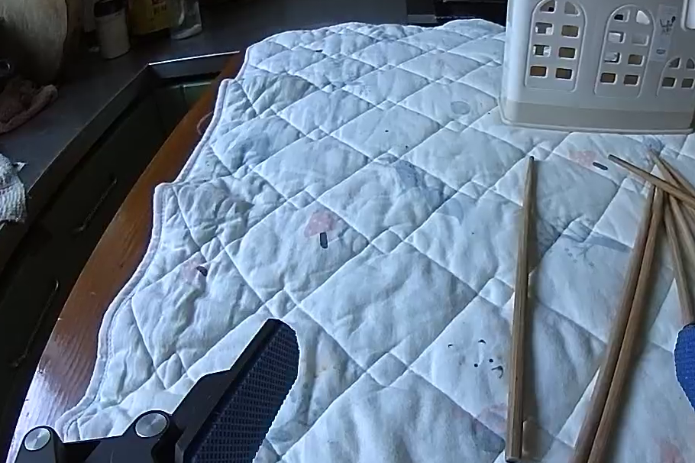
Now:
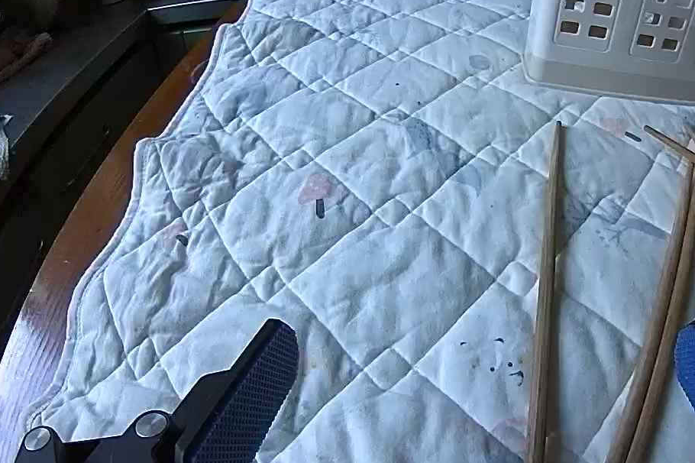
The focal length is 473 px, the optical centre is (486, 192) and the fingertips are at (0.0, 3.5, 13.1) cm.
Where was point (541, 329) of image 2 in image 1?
[517, 331]
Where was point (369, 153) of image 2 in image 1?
[364, 192]
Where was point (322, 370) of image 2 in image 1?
[331, 372]
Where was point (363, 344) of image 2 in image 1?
[365, 350]
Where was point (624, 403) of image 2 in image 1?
[592, 391]
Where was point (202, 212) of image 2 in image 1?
[219, 246]
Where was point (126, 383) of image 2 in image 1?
[156, 392]
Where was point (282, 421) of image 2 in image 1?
[297, 415]
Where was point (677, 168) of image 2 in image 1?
[641, 191]
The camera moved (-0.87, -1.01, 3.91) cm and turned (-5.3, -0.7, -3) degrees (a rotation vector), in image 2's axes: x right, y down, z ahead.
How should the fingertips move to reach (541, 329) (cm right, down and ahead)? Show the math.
Same point in image 1: (517, 331)
Lens distortion: small
Without the rotation = (517, 331) rotated by (5.3, 0.7, 3) degrees = (516, 286)
Disparity in y = 286 - 329 = -43 px
Pixels from centre = 286 - 192 = 94 px
Depth = (focal length * move down - pixels from centre * move ahead) / disparity = (473 * (-1.01) - 94 * 3.91) / (-43) = (-477.73 - 367.54) / (-43) = -845.27 / (-43) = 19.7 cm
Right of the camera ≈ 2.4 cm
Down from the camera ≈ 5.9 cm
From the fingertips = (right, down, depth) - fingertips = (2.4, 5.9, 19.7) - (0.0, 3.5, 13.1) = (2.4, 2.4, 6.6) cm
Between the fingers? no
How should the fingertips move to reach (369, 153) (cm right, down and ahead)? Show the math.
Same point in image 1: (364, 192)
Lens distortion: too large to triangulate
Depth ≈ 28.8 cm
Right of the camera ≈ -7.3 cm
Down from the camera ≈ -2.4 cm
From the fingertips = (right, down, depth) - fingertips = (-7.3, -2.4, 28.8) - (0.0, 3.5, 13.1) = (-7.3, -5.9, 15.7) cm
Between the fingers? no
